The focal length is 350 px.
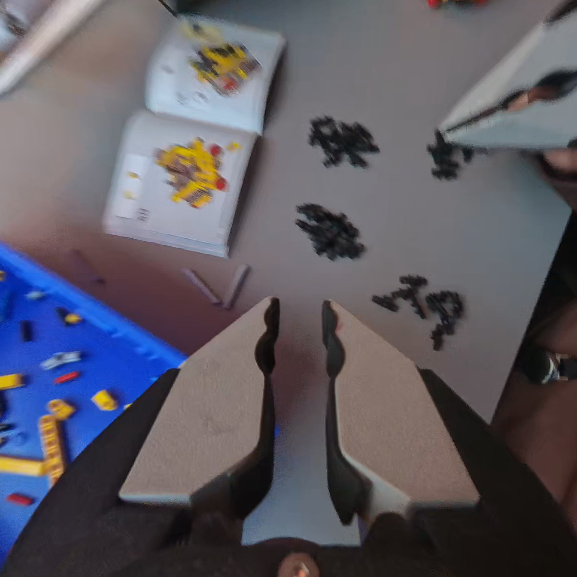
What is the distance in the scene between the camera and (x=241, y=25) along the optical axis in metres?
0.376

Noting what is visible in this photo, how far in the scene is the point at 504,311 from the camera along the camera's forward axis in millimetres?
272

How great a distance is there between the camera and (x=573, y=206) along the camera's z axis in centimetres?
30.5

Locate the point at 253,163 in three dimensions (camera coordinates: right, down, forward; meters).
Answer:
(-0.029, -0.105, 0.322)

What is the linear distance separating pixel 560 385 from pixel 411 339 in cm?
12.6

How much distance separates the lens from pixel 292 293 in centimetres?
27.9

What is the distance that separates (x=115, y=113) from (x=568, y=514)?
1.552 feet

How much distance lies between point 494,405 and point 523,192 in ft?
0.626

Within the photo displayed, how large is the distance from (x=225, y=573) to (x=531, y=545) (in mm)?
49

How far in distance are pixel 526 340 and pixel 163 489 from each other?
340 millimetres

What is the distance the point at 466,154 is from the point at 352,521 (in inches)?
12.59

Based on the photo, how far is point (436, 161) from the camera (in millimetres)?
320

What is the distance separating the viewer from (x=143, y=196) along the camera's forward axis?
0.982 ft

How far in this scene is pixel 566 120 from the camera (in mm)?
193

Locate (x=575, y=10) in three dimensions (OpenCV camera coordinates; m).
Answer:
(0.147, -0.138, 0.190)

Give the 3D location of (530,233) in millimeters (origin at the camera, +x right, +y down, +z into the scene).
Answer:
(209, -44, 297)

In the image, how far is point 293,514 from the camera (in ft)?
0.721

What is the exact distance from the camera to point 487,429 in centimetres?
7.1
